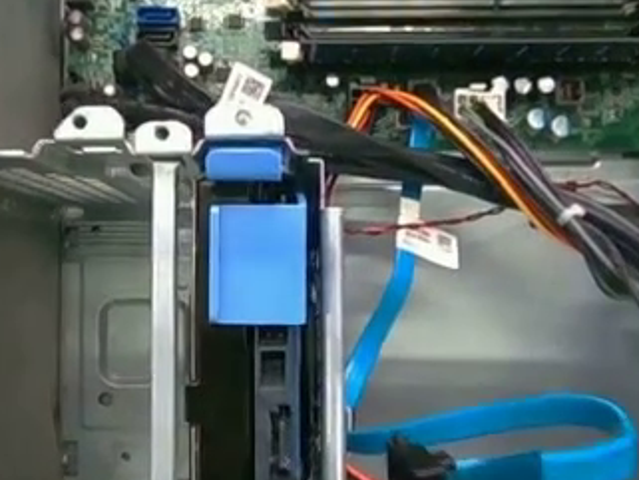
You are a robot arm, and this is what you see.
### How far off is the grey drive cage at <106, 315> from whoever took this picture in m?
approximately 0.322 m

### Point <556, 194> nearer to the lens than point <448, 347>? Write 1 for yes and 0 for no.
1

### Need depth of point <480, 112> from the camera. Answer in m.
approximately 0.288 m

